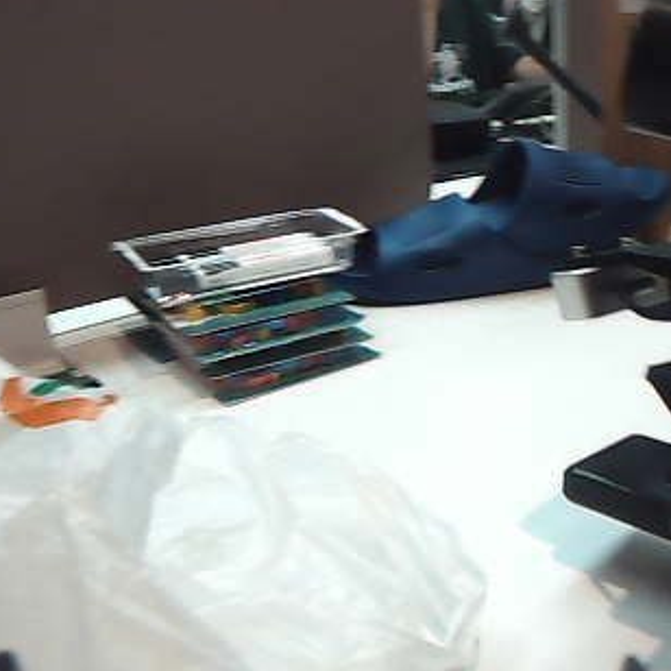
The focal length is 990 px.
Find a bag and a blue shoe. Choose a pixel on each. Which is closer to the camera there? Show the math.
Bag: pixel (225, 606), depth ~ 38.0 cm
Blue shoe: pixel (545, 203), depth ~ 84.2 cm
Depths: 38.0 < 84.2
Answer: bag
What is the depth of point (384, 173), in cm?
97.9
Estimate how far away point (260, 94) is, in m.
0.871
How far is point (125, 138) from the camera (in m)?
0.805
